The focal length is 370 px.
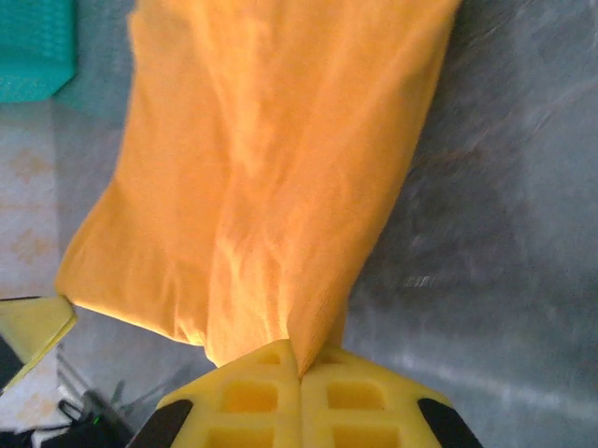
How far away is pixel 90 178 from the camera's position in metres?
0.456

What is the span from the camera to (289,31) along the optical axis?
0.167m

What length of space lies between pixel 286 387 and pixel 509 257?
0.085 metres

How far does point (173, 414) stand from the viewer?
61mm

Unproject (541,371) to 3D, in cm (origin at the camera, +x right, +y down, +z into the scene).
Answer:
(7.2, 4.5, 10.8)

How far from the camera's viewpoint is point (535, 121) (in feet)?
0.352

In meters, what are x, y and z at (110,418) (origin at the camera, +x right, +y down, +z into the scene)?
(-0.220, 0.226, 0.414)

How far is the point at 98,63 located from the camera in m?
0.417

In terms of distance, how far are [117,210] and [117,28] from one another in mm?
224

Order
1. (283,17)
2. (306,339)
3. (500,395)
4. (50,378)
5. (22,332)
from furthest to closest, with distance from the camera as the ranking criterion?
(50,378)
(22,332)
(283,17)
(500,395)
(306,339)

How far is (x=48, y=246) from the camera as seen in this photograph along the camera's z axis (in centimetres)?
62.4

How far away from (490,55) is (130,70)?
0.332 metres

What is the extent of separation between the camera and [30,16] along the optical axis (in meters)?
0.433

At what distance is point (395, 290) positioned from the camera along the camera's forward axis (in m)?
0.144

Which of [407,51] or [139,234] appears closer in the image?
[407,51]

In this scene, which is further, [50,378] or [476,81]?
[50,378]

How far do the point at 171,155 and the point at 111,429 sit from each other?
34.5 cm

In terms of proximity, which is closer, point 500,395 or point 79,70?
point 500,395

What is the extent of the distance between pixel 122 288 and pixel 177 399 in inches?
7.72

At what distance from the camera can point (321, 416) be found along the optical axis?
6.0 cm

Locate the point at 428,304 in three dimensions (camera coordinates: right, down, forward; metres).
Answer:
(0.046, 0.031, 0.134)

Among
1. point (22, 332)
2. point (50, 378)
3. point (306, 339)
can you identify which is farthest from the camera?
point (50, 378)

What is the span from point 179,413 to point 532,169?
0.112m
